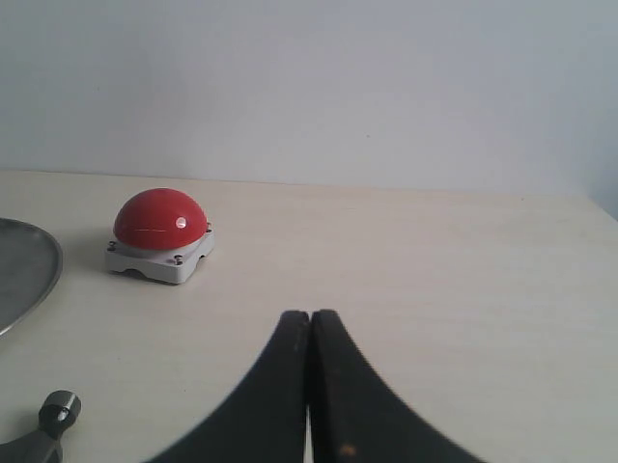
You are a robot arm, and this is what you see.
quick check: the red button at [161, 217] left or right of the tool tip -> Left
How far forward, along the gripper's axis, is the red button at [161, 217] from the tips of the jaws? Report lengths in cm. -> 32.8 cm
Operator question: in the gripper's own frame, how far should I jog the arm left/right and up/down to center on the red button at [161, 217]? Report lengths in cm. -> 13.7 cm to the left and 9.0 cm down
